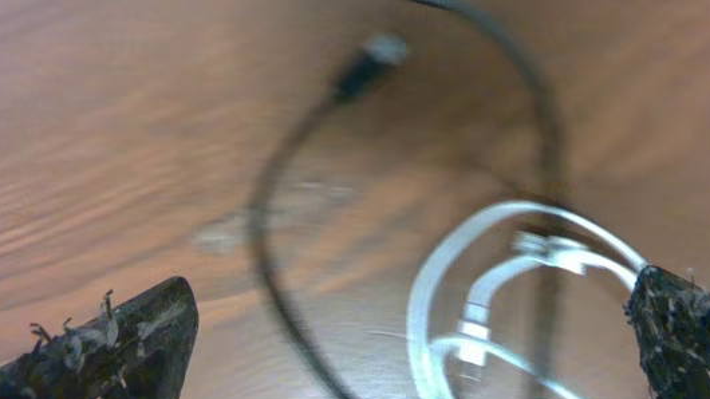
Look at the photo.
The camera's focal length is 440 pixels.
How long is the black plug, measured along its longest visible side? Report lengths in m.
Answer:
About 0.043 meters.
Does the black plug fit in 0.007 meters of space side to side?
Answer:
No.
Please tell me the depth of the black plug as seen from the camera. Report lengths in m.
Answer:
About 0.227 meters.
